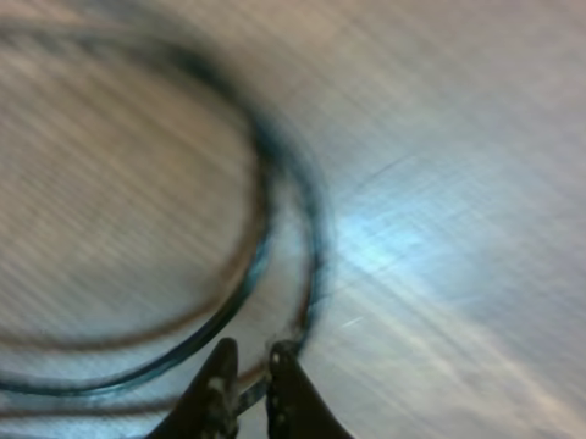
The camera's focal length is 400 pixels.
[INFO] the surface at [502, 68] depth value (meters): 0.14
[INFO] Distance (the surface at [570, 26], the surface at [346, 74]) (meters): 0.08
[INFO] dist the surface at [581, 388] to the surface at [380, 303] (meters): 0.08
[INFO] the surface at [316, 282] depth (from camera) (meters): 0.13
